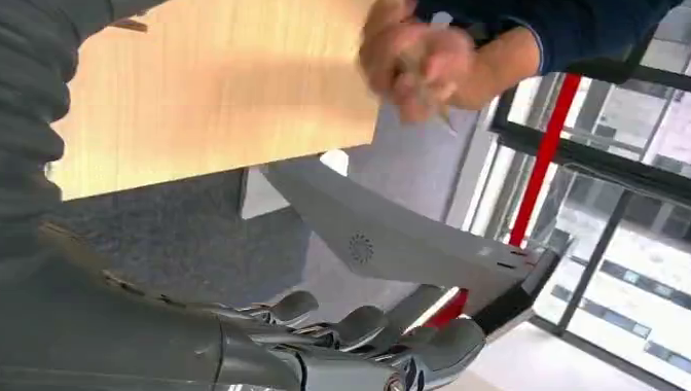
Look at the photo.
[INFO] point x=453, y=268 rearward offset from point x=510, y=311: 0.21 m
[INFO] point x=624, y=161 range from camera: 2.90 m
[INFO] point x=591, y=174 depth estimate: 3.06 m
[INFO] point x=535, y=360 z distance from camera: 3.15 m
[INFO] point x=666, y=341 camera range: 3.15 m
[INFO] spatial distance point x=510, y=311 to point x=666, y=341: 3.04 m
[INFO] dist point x=591, y=174 to point x=453, y=268: 2.35 m
[INFO] measured distance point x=535, y=360 to point x=624, y=161: 1.53 m
